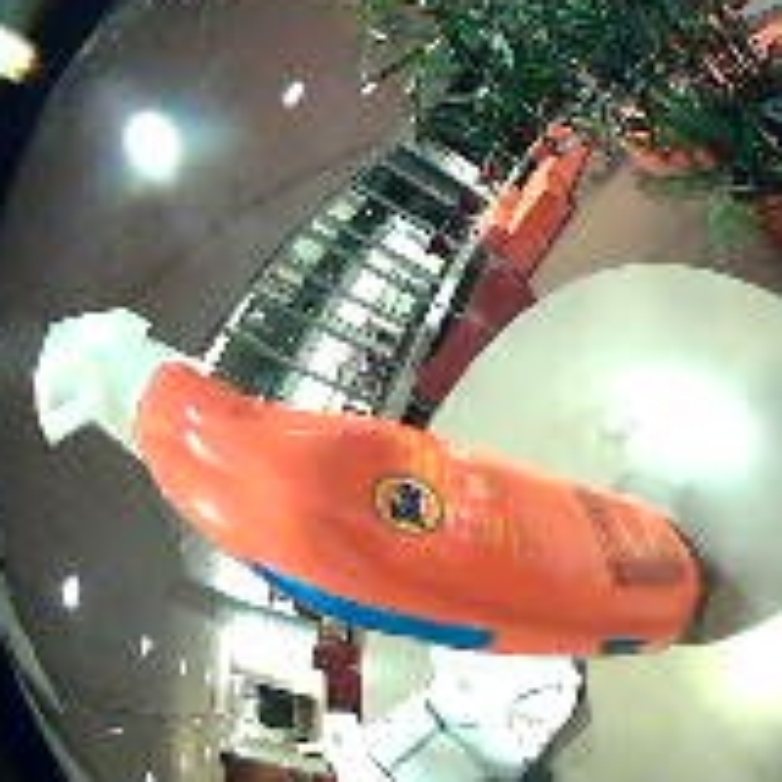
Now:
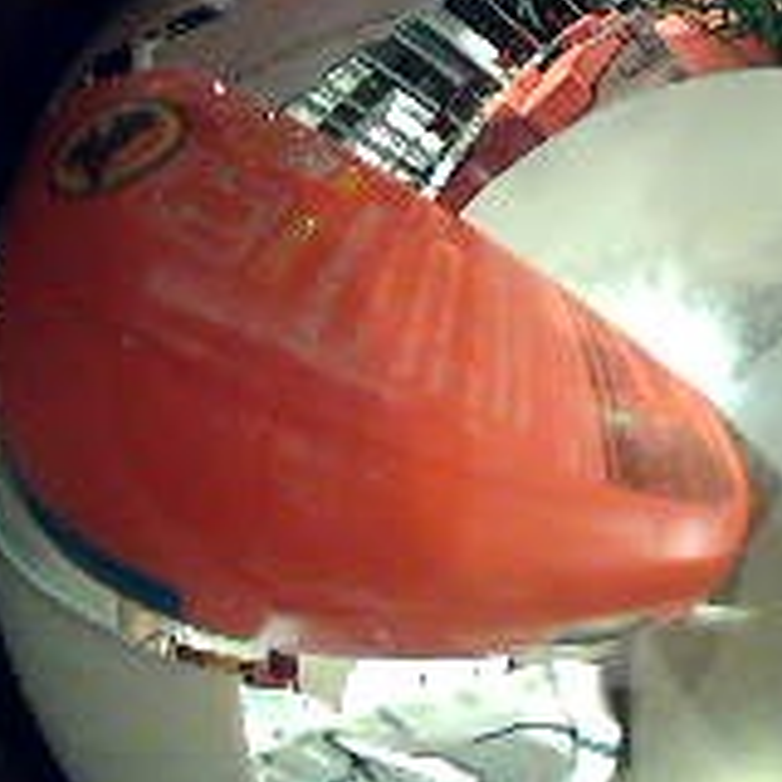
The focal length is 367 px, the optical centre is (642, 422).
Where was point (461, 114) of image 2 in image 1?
[457, 236]
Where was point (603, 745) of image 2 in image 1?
[572, 689]
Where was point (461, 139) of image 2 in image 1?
[460, 258]
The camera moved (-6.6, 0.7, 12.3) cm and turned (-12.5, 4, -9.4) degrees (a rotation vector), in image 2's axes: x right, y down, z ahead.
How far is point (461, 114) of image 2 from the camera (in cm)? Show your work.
Match in image 1: (457, 236)
Lens distortion: too large to triangulate
Depth ≈ 372.9 cm
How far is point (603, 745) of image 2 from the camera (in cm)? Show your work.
Match in image 1: (572, 689)
Lens distortion: too large to triangulate
Depth ≈ 8.8 cm
